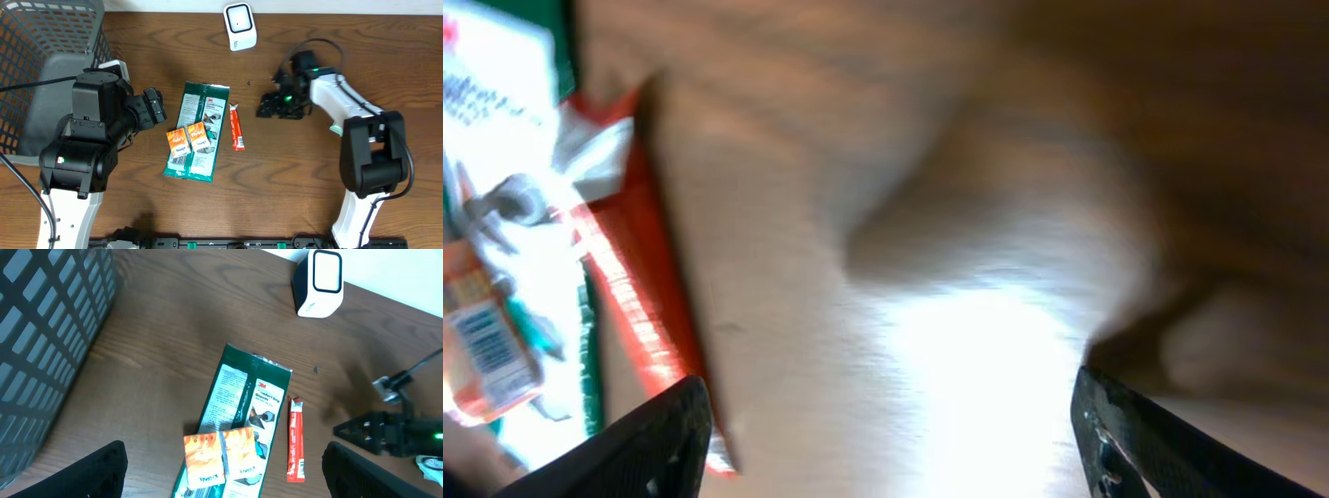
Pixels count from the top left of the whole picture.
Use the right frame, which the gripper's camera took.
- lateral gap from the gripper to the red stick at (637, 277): 74 mm left
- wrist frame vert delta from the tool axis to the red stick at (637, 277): 7 mm up
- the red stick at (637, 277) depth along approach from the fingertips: 47 mm
